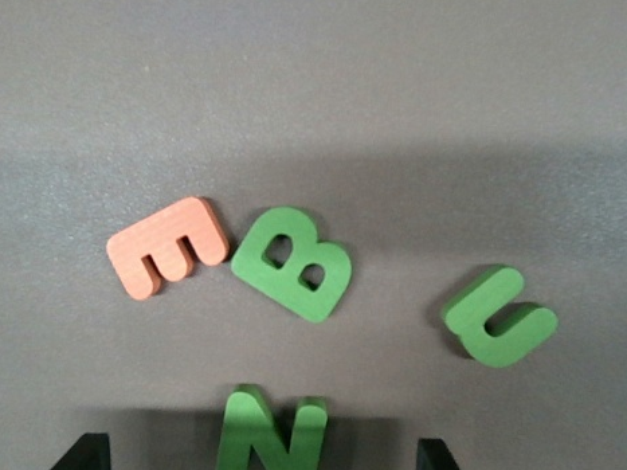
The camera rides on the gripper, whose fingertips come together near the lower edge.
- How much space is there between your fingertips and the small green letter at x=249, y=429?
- That's about 19 millimeters.
